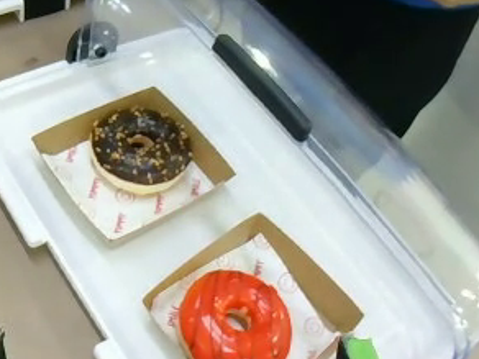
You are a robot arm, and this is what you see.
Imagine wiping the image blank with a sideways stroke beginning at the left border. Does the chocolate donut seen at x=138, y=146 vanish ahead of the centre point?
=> Yes
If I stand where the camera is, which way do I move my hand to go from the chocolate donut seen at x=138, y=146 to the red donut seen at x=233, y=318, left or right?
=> Right
